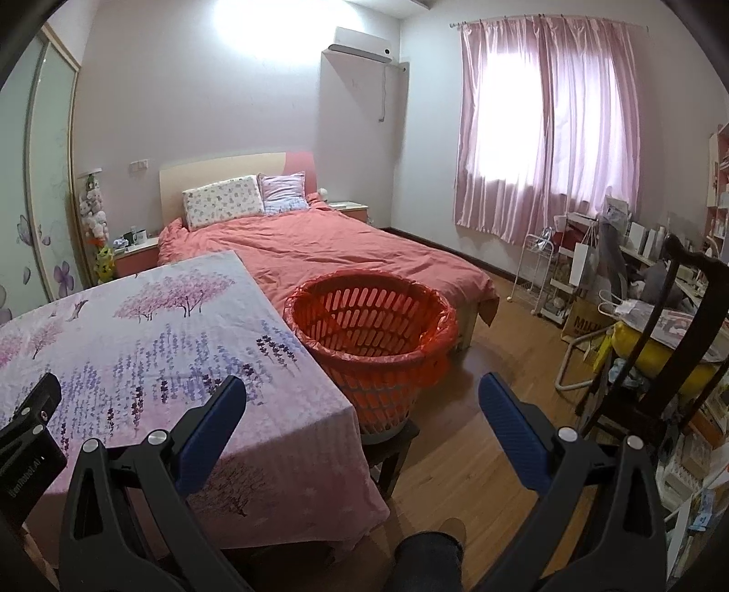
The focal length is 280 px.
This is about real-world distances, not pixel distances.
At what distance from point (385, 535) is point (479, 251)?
2585 mm

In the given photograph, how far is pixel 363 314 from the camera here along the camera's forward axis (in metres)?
0.60

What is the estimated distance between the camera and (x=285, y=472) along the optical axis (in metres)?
0.23

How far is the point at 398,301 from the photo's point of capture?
0.57 m

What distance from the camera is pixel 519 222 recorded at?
2.10 m

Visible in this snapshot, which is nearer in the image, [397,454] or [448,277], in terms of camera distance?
[397,454]

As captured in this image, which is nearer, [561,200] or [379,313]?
[379,313]

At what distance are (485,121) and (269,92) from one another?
2029 mm

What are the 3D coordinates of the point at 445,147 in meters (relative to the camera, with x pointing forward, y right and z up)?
(2.581, 0.851, 1.587)

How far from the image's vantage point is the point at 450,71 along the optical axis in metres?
2.16

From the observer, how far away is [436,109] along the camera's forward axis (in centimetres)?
249.0

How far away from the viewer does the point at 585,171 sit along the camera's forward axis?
4.951ft

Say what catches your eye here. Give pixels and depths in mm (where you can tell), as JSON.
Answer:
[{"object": "dark chair", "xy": [675, 346]}, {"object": "orange basket", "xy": [372, 339], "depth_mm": 628}, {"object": "coral cover", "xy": [342, 246], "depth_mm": 1549}, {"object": "white rack", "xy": [538, 269], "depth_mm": 2103}]

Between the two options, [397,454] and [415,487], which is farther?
[415,487]

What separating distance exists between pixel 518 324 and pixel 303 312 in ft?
5.72

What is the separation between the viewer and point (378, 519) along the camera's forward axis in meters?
0.36

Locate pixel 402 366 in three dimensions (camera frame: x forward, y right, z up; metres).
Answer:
(0.350, 0.048, -0.088)

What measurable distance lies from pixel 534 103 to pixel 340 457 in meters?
2.68
